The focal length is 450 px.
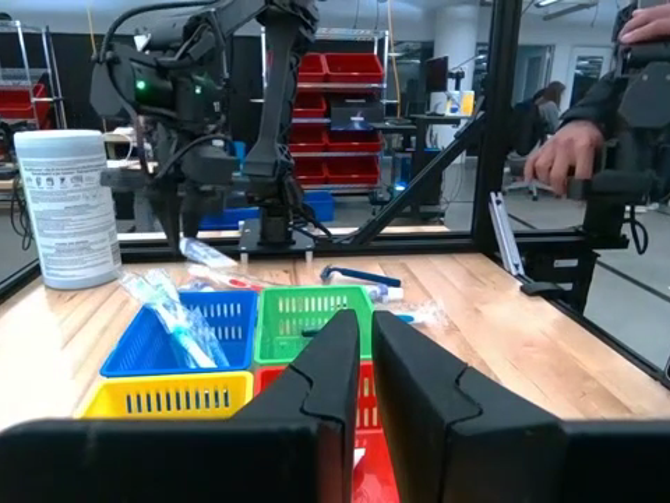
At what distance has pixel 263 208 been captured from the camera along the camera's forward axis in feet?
2.449

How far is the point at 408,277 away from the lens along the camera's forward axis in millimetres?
684

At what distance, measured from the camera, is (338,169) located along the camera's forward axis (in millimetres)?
4219

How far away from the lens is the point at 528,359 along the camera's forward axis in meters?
0.468

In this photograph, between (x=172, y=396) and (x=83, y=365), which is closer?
(x=172, y=396)

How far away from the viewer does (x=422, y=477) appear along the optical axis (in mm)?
71

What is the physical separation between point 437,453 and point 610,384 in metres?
0.449

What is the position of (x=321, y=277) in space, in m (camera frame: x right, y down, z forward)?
(-0.020, 0.038, 0.660)

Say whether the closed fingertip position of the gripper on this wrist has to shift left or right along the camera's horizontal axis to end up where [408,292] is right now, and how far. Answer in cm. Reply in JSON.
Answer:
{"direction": "right", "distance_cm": 9.3}

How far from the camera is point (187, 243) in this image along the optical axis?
589 mm

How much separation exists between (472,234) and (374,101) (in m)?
3.510

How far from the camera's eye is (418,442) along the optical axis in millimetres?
73

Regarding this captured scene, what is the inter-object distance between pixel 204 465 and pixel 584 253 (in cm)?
90.5

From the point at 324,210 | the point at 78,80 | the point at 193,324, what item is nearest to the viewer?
the point at 193,324

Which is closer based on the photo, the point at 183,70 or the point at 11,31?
the point at 183,70

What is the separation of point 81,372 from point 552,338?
1.636ft

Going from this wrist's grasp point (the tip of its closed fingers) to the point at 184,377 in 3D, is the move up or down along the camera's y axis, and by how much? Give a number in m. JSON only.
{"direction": "down", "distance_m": 0.072}

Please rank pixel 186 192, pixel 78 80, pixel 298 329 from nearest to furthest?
pixel 298 329
pixel 186 192
pixel 78 80

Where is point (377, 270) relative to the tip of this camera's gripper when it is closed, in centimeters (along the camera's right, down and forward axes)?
(5.8, 0.9, 59.9)

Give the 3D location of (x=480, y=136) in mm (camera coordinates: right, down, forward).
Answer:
(243, -192, 760)

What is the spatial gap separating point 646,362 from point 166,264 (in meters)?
0.653

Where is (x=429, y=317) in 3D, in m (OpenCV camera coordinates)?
(0.114, 0.081, 0.554)

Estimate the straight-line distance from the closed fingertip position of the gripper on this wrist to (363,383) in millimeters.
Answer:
253

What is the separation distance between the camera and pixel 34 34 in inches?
149.40

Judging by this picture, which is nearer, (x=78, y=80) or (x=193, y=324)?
(x=193, y=324)

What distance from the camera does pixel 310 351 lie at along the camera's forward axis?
81mm

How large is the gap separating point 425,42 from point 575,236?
3.964 m
